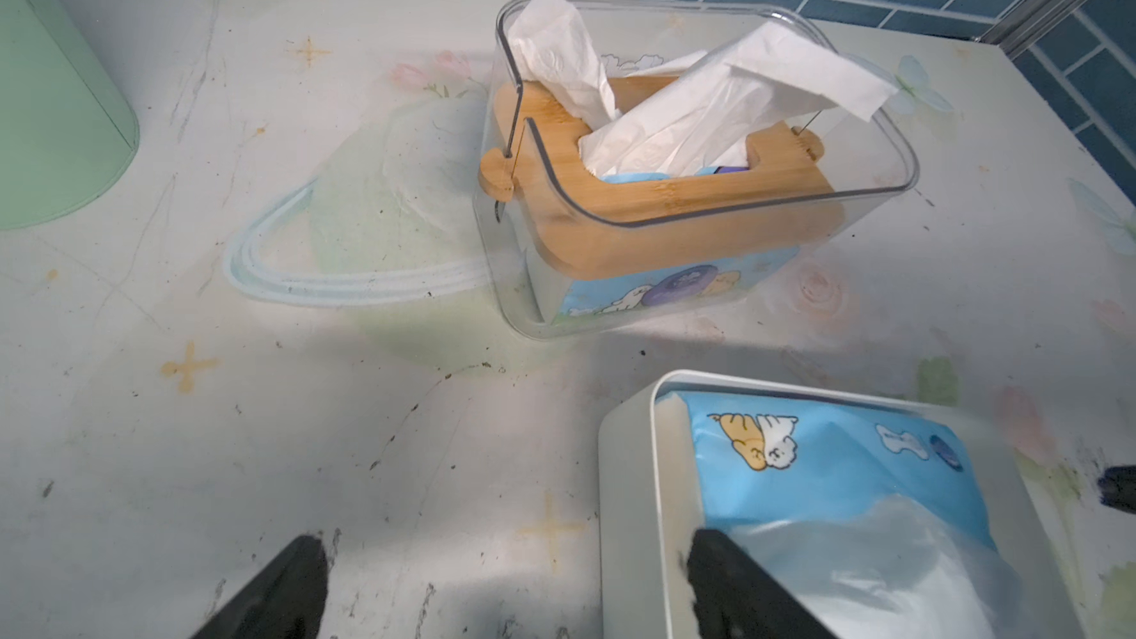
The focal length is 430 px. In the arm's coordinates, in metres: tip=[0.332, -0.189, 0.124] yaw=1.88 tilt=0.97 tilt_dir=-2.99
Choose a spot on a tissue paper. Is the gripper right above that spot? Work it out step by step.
Tissue paper: pixel (771, 77)
Spot straight below the gripper: (452, 539)
Gap right in the image ~ 0.100 m
Gap up in the image ~ 0.145 m
Image right, in the arm's axes = (cos(yaw), sin(yaw)) = (cos(1.88), sin(1.88)) = (-0.304, 0.953)
Image up, in the arm's axes = (-sin(yaw), cos(yaw)) = (-0.953, -0.304)
Move = gap right * image right + gap up * image up = 0.100 * (-0.304, 0.953) + 0.145 * (-0.953, -0.304) = (-0.169, 0.051) m
Target = tip + move = (0.332, -0.189) + (-0.169, 0.051) = (0.163, -0.138) m
Length of the move = sqrt((-0.169)**2 + 0.051**2) = 0.177 m
Lined up (within 0.02 m)? 0.177 >= 0.02, so no
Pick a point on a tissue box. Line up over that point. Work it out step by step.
Tissue box: pixel (600, 253)
Spot straight below the gripper: (452, 539)
Gap right in the image ~ 0.044 m
Gap up in the image ~ 0.093 m
Image right, in the arm's axes = (cos(yaw), sin(yaw)) = (cos(1.88), sin(1.88)) = (-0.304, 0.953)
Image up, in the arm's axes = (-sin(yaw), cos(yaw)) = (-0.953, -0.304)
Move = gap right * image right + gap up * image up = 0.044 * (-0.304, 0.953) + 0.093 * (-0.953, -0.304) = (-0.102, 0.014) m
Target = tip + move = (0.332, -0.189) + (-0.102, 0.014) = (0.230, -0.175) m
Length of the move = sqrt((-0.102)**2 + 0.014**2) = 0.103 m
Lined up before the move (within 0.02 m)? 0.103 >= 0.02, so no
